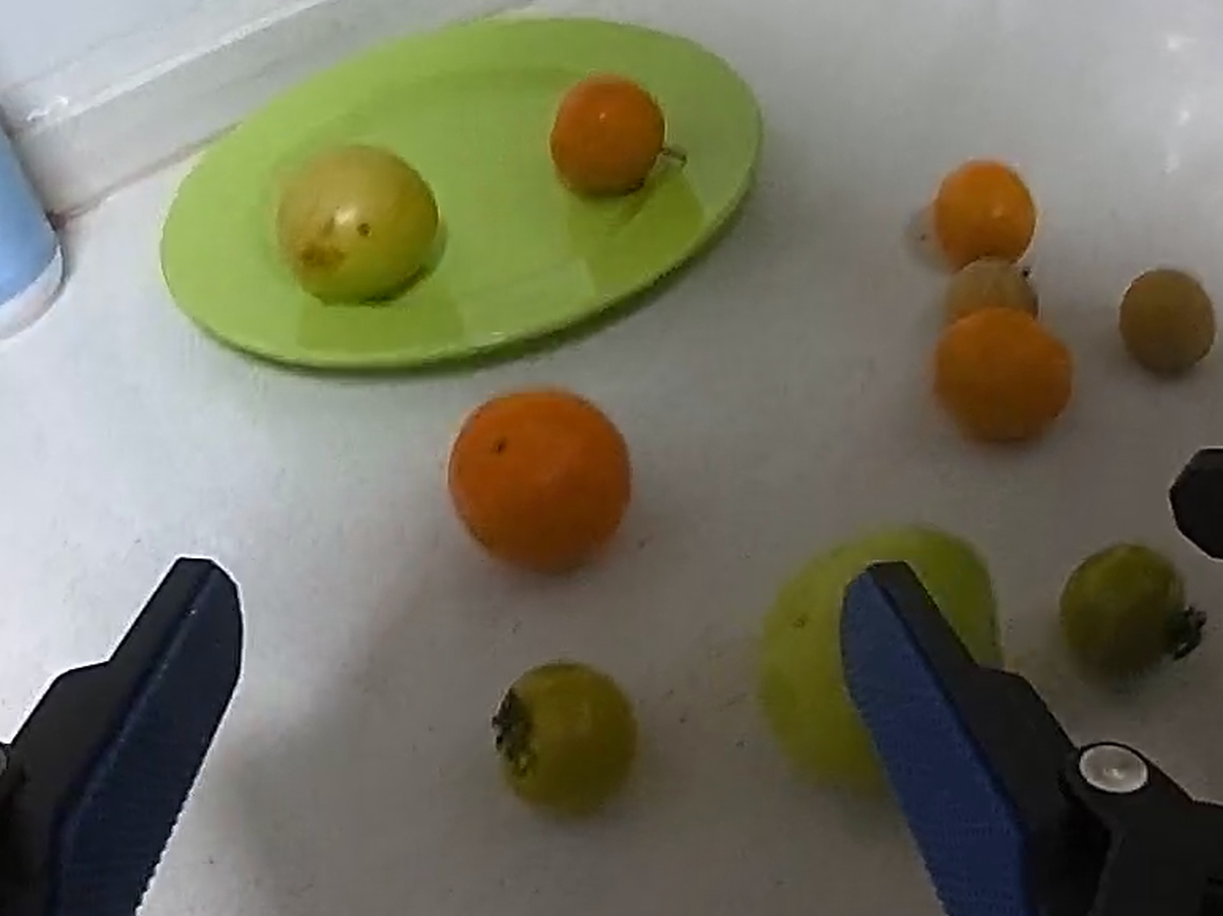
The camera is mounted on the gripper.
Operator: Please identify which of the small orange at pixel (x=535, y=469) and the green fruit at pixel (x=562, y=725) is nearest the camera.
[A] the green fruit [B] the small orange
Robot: [A] the green fruit
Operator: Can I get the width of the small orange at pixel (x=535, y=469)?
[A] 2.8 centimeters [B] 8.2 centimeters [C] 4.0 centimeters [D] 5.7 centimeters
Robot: [C] 4.0 centimeters
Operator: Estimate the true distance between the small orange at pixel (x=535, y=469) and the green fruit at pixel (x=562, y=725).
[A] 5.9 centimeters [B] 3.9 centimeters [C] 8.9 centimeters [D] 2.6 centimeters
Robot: [A] 5.9 centimeters
